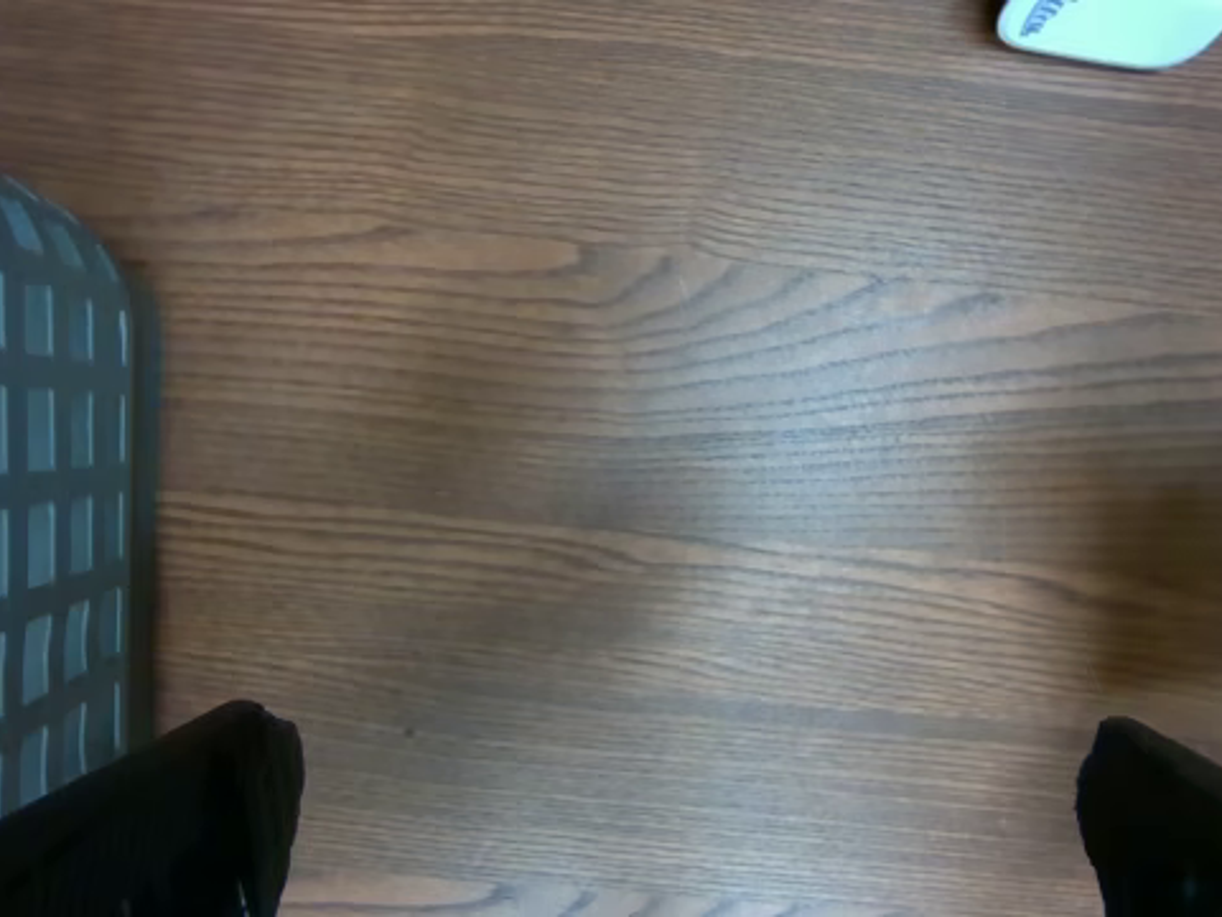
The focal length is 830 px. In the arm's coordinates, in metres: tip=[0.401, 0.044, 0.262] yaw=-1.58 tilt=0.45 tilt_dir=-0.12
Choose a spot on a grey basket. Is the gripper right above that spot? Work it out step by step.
Grey basket: pixel (8, 317)
Spot straight below the gripper: (646, 531)
Gap right in the image: about -0.188 m
Gap up in the image: about 0.072 m
Image right, in the arm's axes = (cos(yaw), sin(yaw)) = (cos(-1.58), sin(-1.58)) = (-0.009, -1.000)
Image up, in the arm's axes = (-sin(yaw), cos(yaw)) = (1.000, -0.009)
Move = gap right * image right + gap up * image up = -0.188 * (-0.009, -1.000) + 0.072 * (1.000, -0.009) = (0.074, 0.187) m
Goal = tip + move = (0.401, 0.044) + (0.074, 0.187) = (0.475, 0.231) m
Distance to move = sqrt(0.074^2 + 0.187^2) = 0.201 m
Lined up (within 0.02 m)? 0.201 >= 0.02, so no
